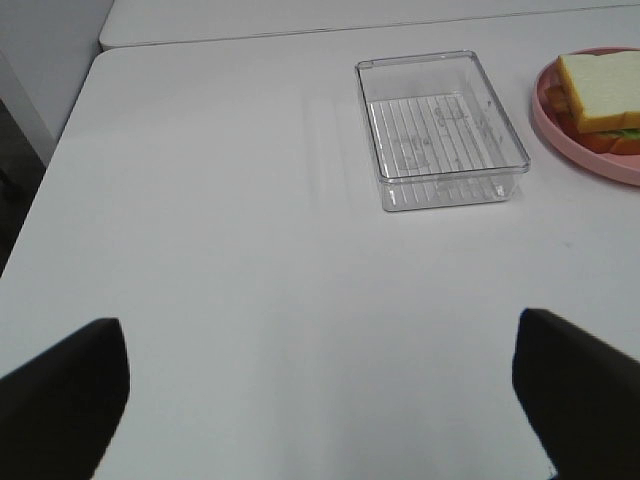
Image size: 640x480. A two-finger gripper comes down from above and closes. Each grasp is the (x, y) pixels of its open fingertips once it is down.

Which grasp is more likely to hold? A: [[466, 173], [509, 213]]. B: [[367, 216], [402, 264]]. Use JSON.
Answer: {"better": "A", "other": "misses"}

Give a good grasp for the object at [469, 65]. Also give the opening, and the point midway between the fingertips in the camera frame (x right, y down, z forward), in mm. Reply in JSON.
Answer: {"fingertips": [[353, 139], [380, 137]], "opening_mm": 27, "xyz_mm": [51, -83, 513]}

